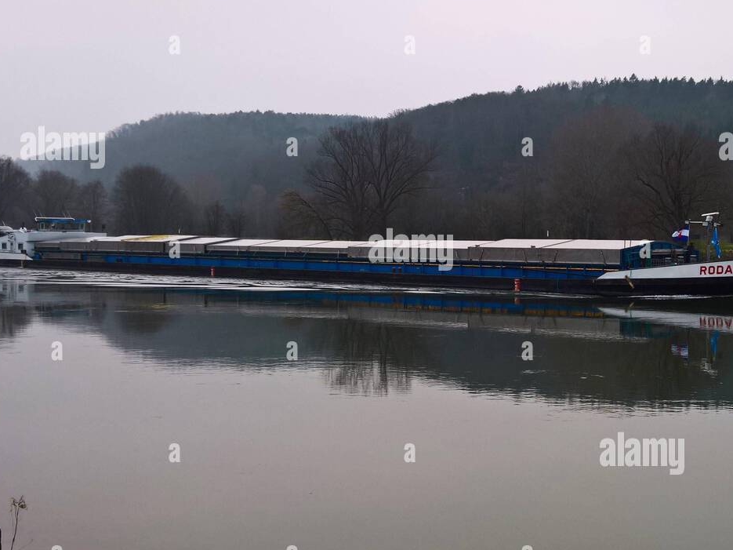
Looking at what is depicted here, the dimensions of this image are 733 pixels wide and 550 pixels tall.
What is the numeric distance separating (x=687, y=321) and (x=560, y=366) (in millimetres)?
10591

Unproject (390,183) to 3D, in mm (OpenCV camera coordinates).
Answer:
(2089, -8006, 78166)

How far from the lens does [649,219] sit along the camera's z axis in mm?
63667

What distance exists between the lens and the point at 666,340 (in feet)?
79.0

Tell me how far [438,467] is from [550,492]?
5.65 ft

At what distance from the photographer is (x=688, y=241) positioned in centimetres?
3630

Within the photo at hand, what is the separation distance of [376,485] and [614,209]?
6102cm

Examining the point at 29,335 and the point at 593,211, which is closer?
the point at 29,335

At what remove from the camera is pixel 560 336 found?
24969mm

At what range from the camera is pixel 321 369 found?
1977 cm

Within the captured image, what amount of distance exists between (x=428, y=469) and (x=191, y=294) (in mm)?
29264

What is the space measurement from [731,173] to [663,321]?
46.6 m

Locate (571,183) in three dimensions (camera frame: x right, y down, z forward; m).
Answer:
(16.97, -7.61, 72.84)

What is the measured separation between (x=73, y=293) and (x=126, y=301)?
5781 millimetres

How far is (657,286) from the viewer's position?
34619 mm

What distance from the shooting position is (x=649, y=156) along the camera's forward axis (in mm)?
66625

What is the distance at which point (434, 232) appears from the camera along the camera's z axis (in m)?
78.8

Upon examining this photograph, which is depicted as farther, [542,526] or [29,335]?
[29,335]

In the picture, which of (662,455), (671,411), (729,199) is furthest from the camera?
(729,199)

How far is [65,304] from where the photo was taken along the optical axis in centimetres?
3531

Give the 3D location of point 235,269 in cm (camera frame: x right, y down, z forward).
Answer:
(-740, -31, 5066)

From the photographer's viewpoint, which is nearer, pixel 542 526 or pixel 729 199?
pixel 542 526

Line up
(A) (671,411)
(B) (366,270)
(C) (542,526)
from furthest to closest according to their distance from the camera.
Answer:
(B) (366,270) > (A) (671,411) > (C) (542,526)
